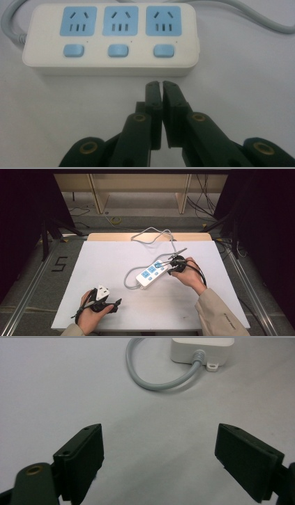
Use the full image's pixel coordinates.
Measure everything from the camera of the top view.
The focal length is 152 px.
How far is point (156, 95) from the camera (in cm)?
8.8
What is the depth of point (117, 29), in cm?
14.8
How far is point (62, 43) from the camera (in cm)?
14.5
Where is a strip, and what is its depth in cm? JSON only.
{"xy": [110, 39], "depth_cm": 14.5}
